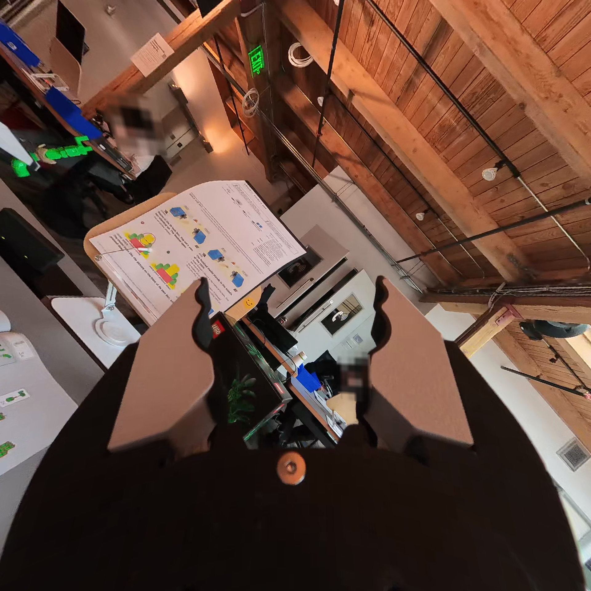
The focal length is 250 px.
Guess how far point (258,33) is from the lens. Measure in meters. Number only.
3.31
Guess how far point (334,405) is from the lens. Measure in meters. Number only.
1.86
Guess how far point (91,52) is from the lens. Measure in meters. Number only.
4.66
